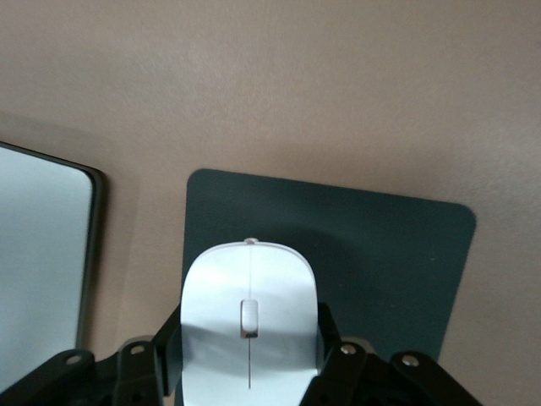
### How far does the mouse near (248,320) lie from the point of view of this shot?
~0.126 m

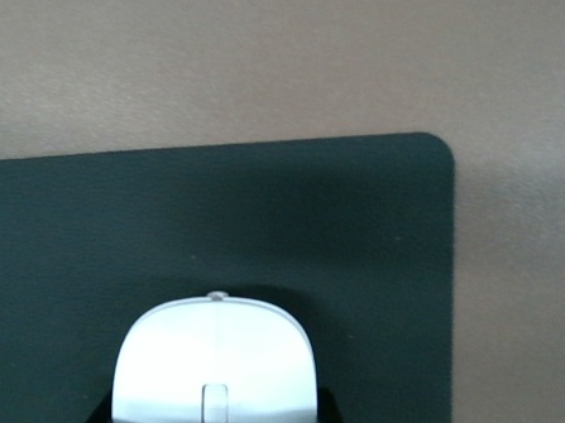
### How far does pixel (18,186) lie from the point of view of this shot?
~0.153 m

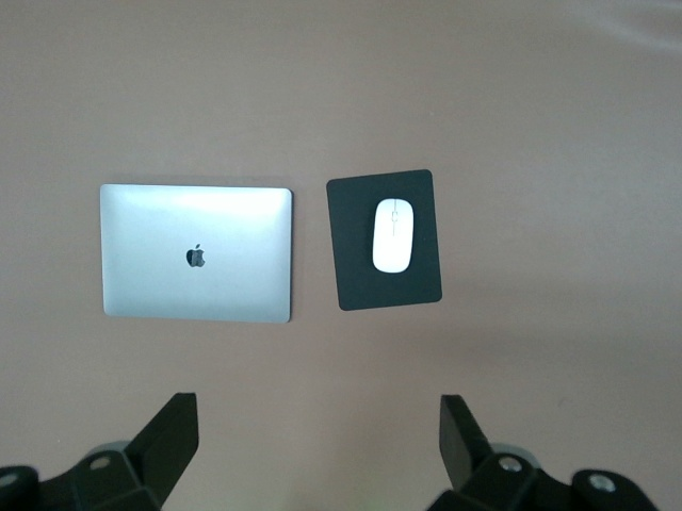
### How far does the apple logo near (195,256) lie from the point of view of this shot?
~0.650 m

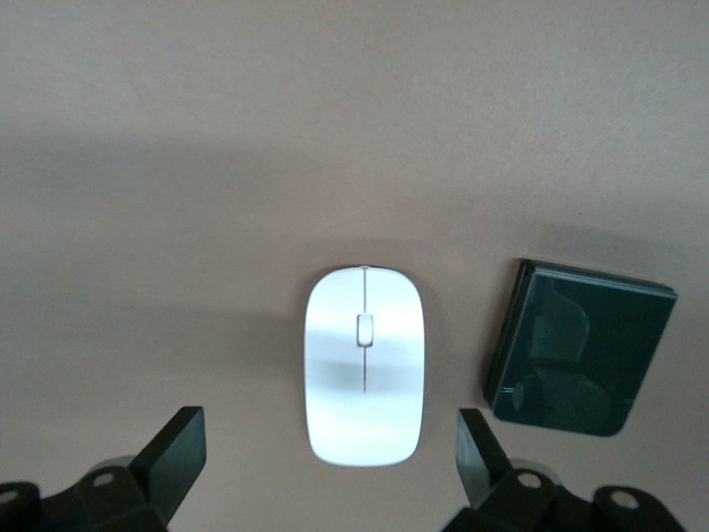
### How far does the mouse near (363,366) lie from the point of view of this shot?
~0.198 m

